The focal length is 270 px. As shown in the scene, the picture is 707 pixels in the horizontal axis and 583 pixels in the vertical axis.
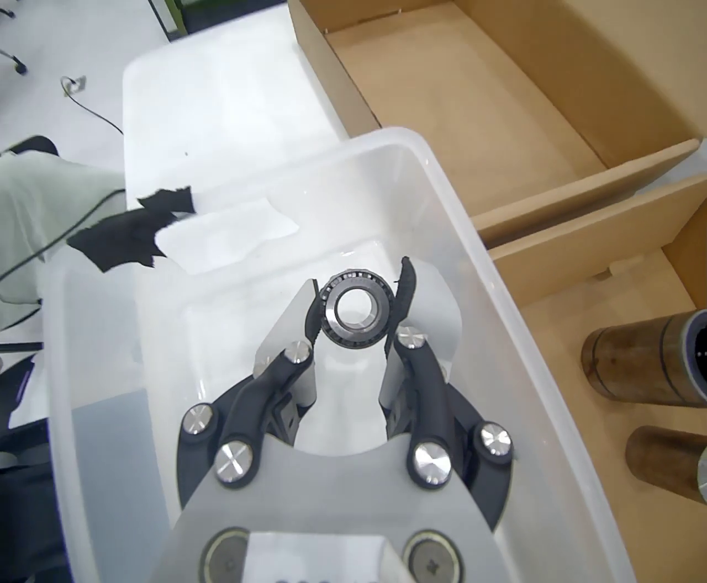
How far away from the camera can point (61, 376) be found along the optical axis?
0.104 meters

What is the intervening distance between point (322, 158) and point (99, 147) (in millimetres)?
1442

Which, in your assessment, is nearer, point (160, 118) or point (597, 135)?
point (597, 135)

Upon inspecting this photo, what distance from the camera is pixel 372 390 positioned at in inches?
7.09

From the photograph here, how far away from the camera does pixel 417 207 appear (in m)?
0.138

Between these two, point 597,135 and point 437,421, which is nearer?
point 437,421

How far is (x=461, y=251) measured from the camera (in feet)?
0.367

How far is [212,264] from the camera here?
0.575ft

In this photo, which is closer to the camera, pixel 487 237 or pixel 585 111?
pixel 487 237

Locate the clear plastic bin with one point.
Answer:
(442,187)

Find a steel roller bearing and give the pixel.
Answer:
(355, 311)

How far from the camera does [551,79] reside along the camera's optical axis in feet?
0.758

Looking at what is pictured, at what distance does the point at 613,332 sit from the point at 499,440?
6.41 inches

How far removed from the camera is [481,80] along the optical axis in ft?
0.830

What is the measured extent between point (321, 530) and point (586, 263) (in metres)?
0.209

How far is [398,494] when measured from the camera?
5.2 cm

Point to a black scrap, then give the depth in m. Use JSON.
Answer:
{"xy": [127, 231], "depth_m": 0.125}

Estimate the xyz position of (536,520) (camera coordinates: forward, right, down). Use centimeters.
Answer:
(11.4, 9.3, 11.8)

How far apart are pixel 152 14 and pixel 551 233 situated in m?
2.191

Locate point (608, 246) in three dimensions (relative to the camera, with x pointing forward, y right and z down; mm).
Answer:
(156, 169, -20)
